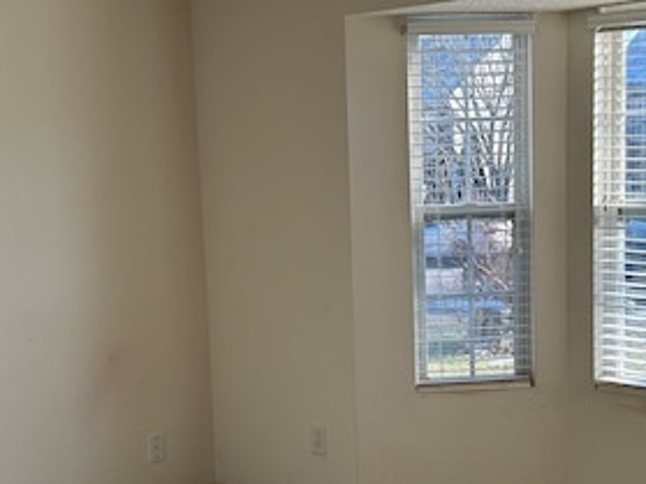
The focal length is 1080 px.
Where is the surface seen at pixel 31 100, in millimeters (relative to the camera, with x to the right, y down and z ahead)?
(-1095, -529, 4279)

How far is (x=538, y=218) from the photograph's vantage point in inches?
167

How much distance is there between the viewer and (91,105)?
14.7 feet

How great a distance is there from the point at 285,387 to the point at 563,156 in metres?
1.52

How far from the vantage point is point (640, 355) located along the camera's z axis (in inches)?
160

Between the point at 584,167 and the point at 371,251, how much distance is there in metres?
0.90

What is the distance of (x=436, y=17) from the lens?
13.8ft

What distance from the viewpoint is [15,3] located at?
423 cm

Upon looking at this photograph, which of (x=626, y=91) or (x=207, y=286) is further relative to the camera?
(x=207, y=286)

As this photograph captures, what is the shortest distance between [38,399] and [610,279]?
7.47 ft

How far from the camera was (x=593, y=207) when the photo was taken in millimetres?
4141

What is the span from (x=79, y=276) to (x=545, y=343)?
74.1 inches

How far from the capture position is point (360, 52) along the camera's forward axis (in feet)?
14.0

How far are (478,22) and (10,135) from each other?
5.97ft

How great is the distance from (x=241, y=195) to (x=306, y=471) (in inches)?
47.4

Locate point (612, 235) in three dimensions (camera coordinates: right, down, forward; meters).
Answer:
(1.12, -0.03, 4.12)

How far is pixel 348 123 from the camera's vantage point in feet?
14.1

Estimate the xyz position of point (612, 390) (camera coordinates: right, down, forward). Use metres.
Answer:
(1.14, 0.58, 4.15)

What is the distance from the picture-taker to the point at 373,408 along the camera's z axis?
14.3 ft
